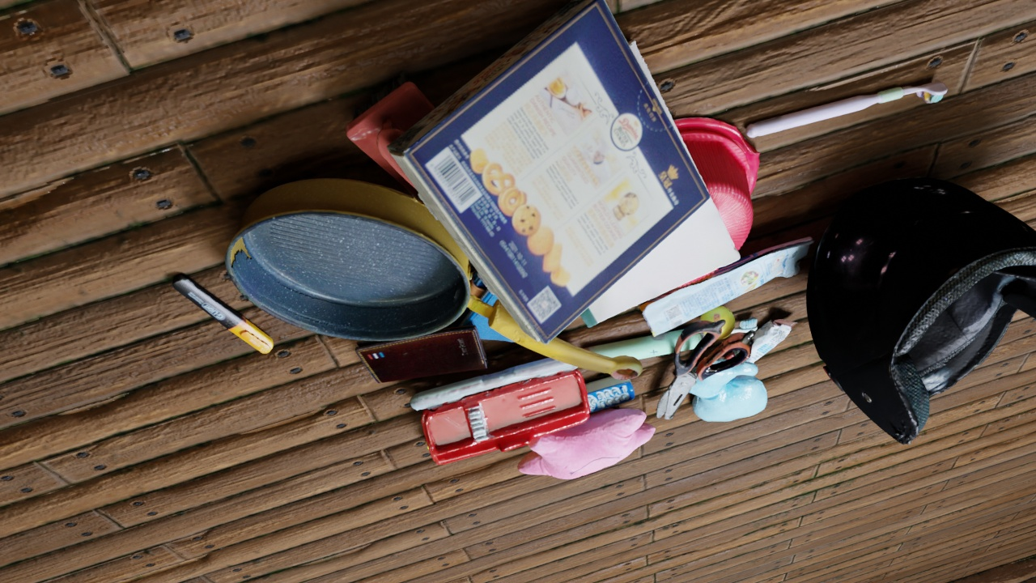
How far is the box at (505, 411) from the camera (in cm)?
86.5
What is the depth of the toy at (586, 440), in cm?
99.1
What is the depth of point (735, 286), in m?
0.796
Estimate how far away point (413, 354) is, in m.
0.762
